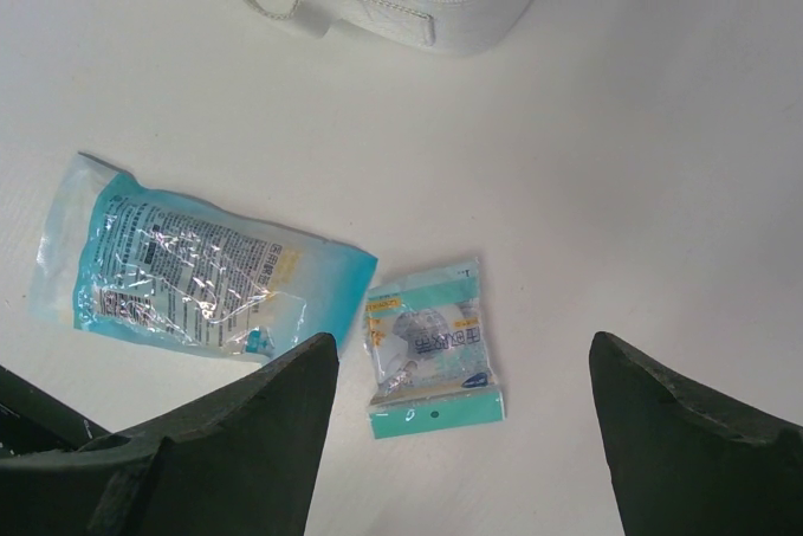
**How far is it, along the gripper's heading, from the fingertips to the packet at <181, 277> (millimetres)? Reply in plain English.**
Estimated 94mm.

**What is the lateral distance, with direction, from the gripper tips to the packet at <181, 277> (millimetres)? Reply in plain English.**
About 152mm to the left, I think.

